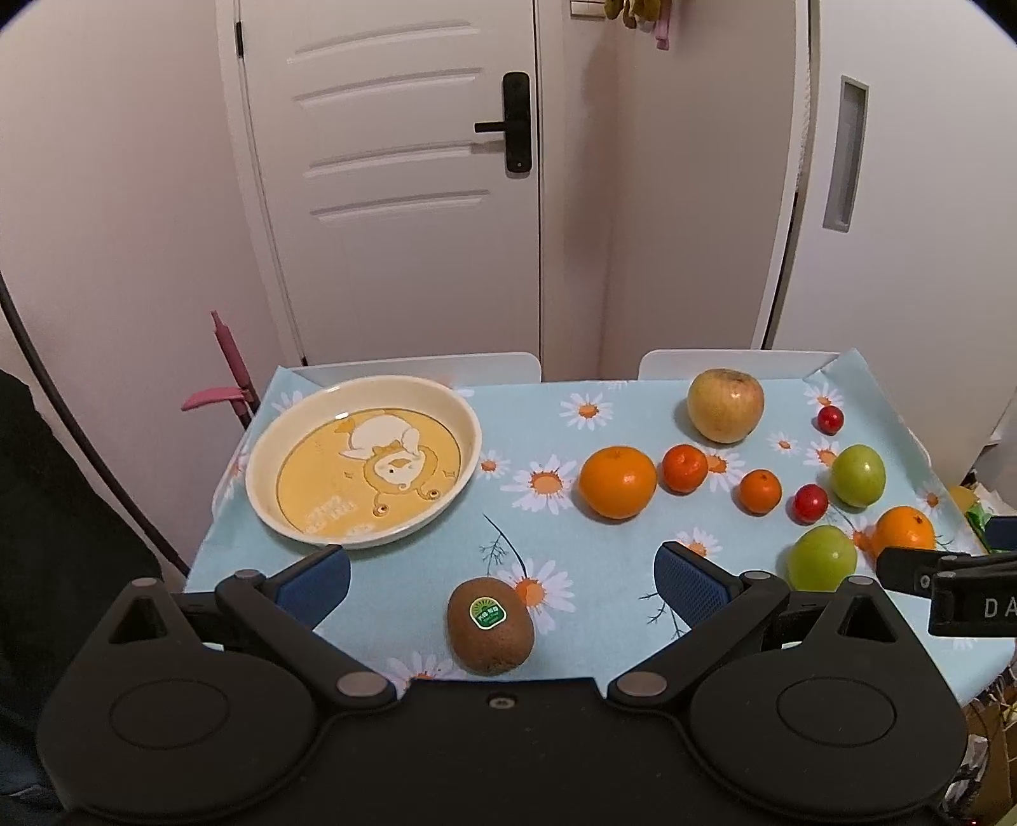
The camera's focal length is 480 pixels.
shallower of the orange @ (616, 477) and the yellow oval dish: the orange
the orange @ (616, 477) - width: 5.6 centimeters
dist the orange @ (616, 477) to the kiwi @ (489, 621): 14.2 centimeters
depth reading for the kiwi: 25.6 centimeters
